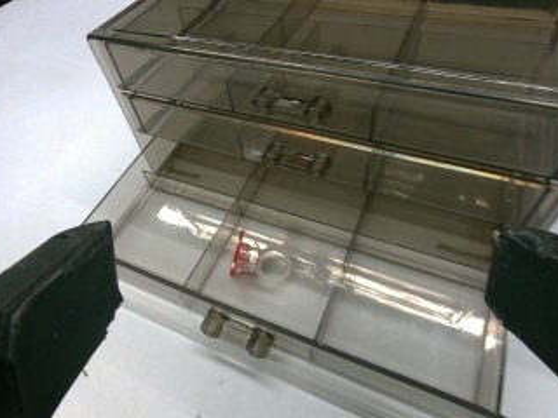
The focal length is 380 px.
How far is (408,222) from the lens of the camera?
0.23 meters

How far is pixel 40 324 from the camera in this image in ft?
0.20

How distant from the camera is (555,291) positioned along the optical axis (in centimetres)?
7.3

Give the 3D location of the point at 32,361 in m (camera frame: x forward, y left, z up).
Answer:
(0.057, 0.038, -0.024)

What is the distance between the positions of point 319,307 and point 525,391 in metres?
0.10

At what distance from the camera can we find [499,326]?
0.18 m

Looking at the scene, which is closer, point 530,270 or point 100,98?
point 530,270

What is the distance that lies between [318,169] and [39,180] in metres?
0.22

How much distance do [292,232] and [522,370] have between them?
130 millimetres

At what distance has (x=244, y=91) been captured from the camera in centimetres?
18.1

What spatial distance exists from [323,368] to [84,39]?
43.7cm

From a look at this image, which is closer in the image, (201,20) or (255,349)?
(255,349)

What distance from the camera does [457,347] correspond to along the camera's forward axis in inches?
7.09

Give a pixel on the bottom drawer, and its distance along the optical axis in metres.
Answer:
(307, 295), 0.204 metres

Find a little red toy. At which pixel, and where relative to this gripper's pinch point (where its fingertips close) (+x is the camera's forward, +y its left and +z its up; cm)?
(241, 256), offset (10.8, 2.7, -2.2)

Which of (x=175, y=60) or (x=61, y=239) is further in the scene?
(x=175, y=60)

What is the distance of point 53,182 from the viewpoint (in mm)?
280

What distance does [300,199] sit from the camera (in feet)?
0.80

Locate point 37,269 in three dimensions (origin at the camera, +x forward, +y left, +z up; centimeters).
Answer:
(6.4, 4.2, -1.0)
